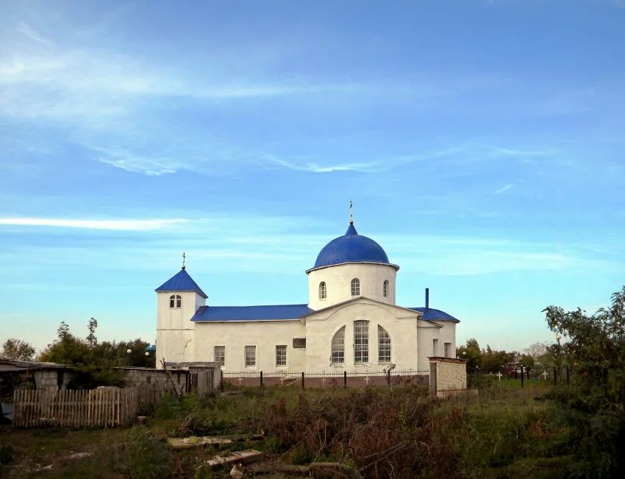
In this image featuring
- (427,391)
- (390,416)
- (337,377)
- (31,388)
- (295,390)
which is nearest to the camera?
(390,416)

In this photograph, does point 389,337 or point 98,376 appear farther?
point 389,337

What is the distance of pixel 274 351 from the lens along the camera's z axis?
4056cm

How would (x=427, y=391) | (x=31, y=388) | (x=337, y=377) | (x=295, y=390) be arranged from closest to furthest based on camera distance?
1. (x=31, y=388)
2. (x=427, y=391)
3. (x=295, y=390)
4. (x=337, y=377)

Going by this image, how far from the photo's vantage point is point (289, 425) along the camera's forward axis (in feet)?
53.5

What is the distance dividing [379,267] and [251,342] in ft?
29.8

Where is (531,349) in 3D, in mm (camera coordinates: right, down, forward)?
(20325, 10145, 61812)

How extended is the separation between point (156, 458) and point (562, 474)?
8.16 m

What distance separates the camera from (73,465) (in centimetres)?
1372

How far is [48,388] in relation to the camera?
64.1 ft

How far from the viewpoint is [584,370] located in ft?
40.6

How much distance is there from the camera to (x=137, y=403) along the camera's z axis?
20.4 m

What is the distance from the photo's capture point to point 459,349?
52750 millimetres

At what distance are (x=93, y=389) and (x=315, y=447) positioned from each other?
28.5 feet

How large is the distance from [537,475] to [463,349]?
39139mm

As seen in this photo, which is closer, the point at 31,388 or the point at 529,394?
the point at 31,388

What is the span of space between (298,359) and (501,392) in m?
16.6

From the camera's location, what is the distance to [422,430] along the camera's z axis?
16031mm

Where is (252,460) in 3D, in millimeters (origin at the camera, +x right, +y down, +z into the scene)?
(-1305, 4821, 14539)

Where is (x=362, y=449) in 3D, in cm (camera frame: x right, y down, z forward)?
(106, 448, 1422)

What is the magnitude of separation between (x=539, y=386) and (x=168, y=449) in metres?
17.3

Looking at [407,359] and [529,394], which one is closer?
[529,394]

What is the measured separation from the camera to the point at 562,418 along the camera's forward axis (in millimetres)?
12625
